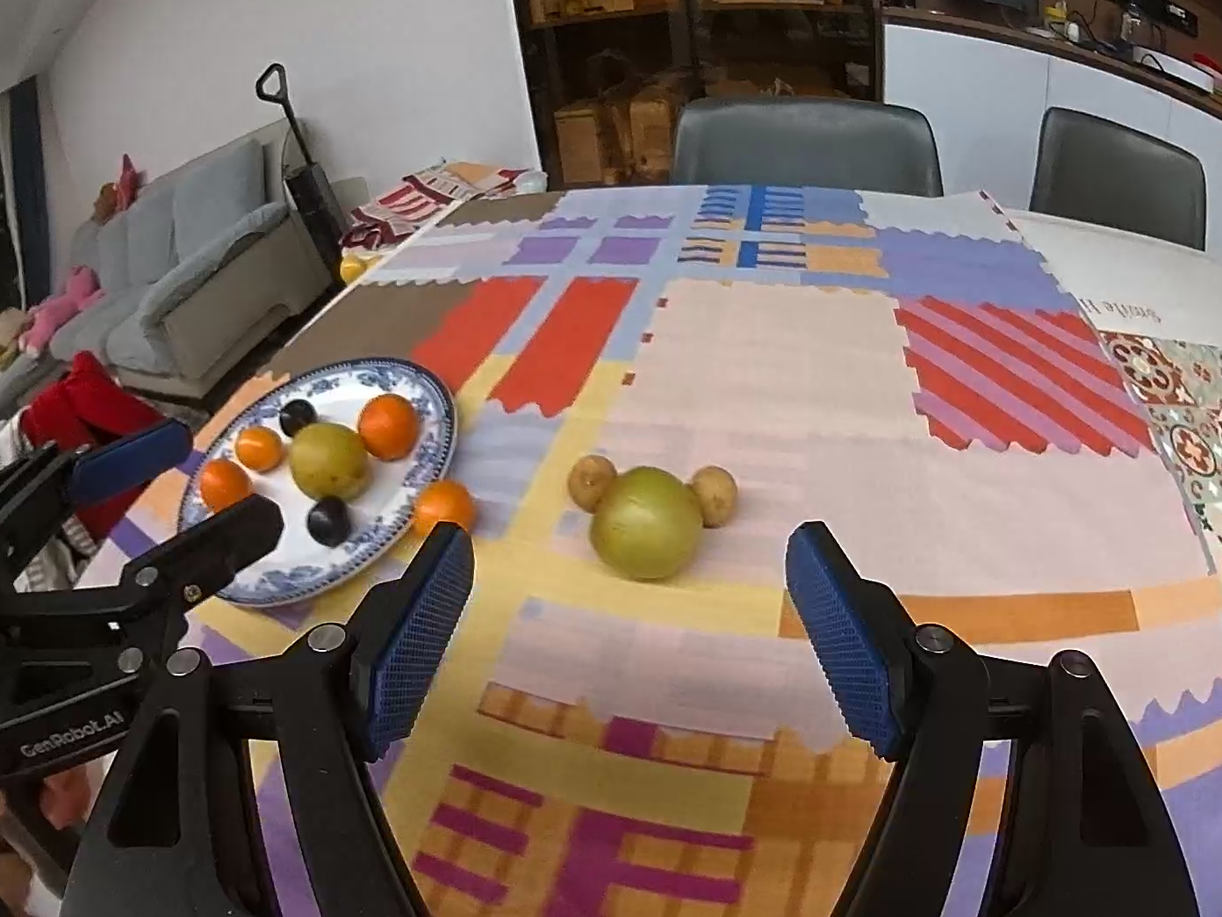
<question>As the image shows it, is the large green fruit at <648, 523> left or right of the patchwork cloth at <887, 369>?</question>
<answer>Left</answer>
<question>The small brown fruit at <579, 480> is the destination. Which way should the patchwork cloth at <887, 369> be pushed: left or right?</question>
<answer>Left</answer>
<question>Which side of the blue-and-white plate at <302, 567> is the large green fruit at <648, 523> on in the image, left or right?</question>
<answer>Right</answer>
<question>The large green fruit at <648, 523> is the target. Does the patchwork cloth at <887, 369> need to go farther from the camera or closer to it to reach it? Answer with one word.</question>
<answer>Closer</answer>
